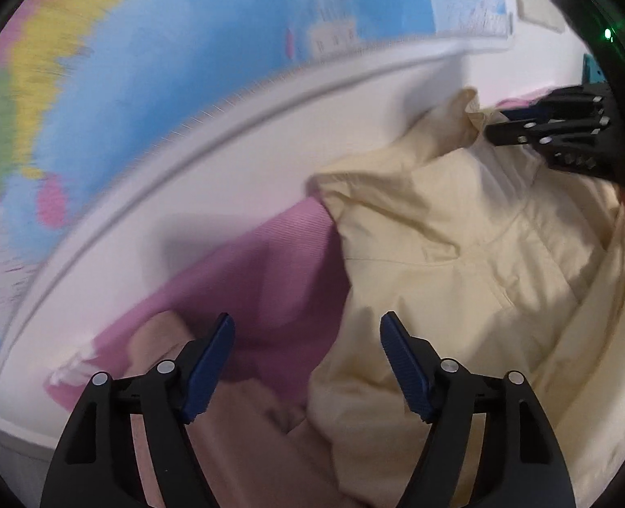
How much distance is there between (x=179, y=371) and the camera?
0.07 metres

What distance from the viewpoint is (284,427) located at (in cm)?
12.6

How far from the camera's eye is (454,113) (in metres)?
0.15

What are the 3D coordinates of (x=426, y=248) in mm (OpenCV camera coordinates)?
(79, -4, 162)

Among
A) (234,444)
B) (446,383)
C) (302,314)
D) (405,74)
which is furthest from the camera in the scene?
(302,314)

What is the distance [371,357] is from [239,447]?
3.61 inches

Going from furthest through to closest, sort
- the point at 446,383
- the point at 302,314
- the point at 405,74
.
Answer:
the point at 302,314 → the point at 405,74 → the point at 446,383

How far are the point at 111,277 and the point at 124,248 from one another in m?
0.03

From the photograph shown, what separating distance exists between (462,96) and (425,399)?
206 millimetres

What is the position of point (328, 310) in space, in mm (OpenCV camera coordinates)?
(13, 44, 193)

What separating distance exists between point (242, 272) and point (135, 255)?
0.261 feet

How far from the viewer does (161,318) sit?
15.1cm

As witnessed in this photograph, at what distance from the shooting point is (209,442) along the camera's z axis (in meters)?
0.10

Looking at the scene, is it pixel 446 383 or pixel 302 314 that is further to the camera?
pixel 302 314

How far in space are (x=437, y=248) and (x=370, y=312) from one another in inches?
2.64

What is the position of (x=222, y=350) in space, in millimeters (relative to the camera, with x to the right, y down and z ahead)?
(-38, 41, 97)

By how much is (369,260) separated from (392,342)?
0.226 feet

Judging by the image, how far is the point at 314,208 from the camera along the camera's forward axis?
169 millimetres

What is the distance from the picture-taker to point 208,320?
0.18 meters

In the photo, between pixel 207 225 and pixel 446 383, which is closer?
pixel 446 383

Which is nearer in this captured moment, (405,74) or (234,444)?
(234,444)

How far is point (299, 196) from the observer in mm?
172

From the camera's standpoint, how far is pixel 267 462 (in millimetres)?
97
